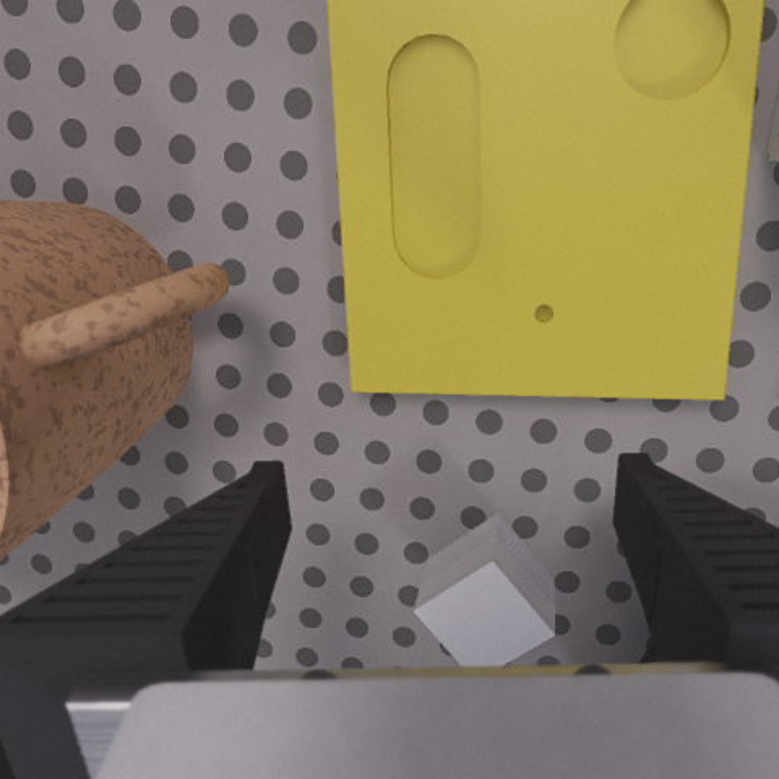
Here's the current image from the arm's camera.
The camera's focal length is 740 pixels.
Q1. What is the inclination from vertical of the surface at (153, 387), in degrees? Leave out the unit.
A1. 4

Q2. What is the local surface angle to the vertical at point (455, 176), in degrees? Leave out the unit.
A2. 90

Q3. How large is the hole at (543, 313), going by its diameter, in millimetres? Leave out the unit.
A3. 5

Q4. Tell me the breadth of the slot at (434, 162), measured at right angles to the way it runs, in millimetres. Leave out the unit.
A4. 24

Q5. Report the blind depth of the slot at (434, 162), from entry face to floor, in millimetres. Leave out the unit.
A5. 3

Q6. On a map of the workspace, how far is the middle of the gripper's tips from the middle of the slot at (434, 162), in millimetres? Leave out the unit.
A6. 66

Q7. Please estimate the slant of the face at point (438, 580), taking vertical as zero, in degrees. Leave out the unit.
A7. 0

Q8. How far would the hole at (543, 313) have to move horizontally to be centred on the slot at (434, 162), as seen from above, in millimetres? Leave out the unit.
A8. 49

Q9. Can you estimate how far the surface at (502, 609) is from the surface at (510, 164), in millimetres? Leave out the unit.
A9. 120

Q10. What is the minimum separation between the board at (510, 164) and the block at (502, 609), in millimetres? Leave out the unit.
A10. 42

